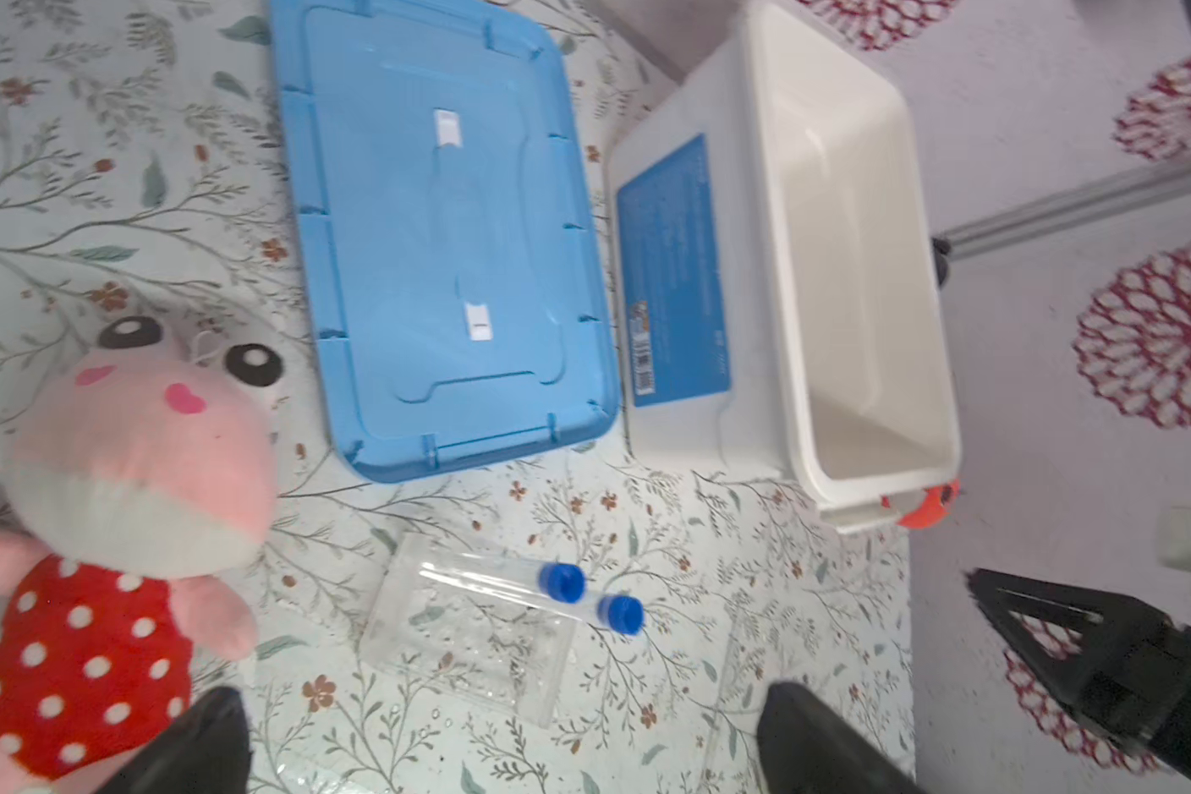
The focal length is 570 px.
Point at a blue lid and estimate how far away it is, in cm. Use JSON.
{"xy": [446, 226], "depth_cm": 41.7}
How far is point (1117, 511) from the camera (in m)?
0.656
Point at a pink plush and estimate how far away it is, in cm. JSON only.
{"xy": [141, 462], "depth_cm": 23.0}
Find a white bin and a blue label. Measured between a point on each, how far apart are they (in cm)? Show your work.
White bin: pixel (835, 413), depth ≈ 52.7 cm
Blue label: pixel (666, 209), depth ≈ 44.6 cm
Gap in the image plane ≈ 23.7 cm
Depth gap = 52.7 − 44.6 = 8.1 cm
Distance = √(gap in the image plane² + depth gap²) = √(23.7² + 8.1²) = 25.0 cm
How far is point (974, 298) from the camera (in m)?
0.824
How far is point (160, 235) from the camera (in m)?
0.320
